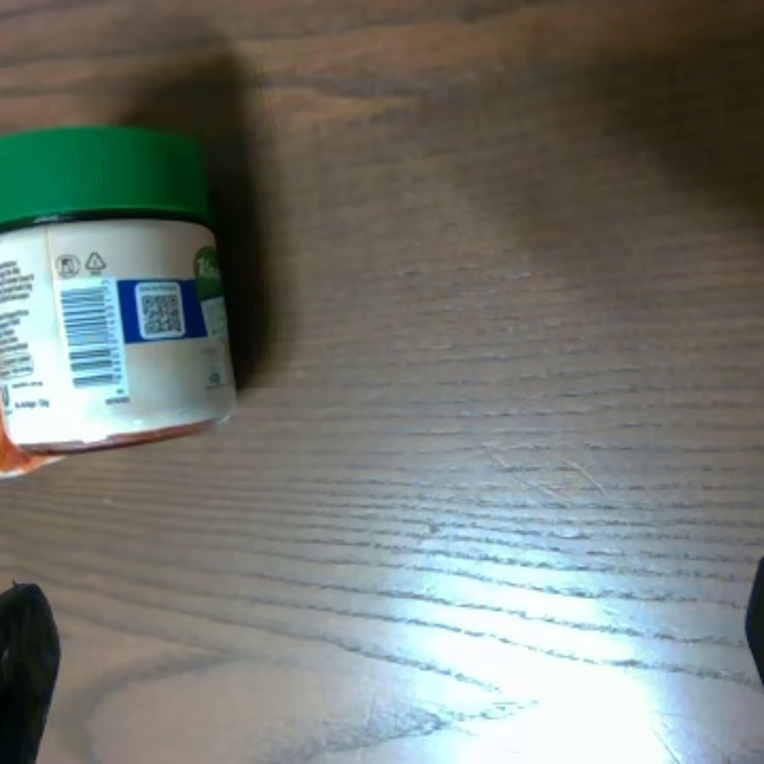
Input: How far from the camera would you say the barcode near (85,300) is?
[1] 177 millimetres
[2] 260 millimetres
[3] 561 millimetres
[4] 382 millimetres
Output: [1] 177 millimetres
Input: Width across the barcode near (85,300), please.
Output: 12 millimetres
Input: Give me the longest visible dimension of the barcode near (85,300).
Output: 25 millimetres
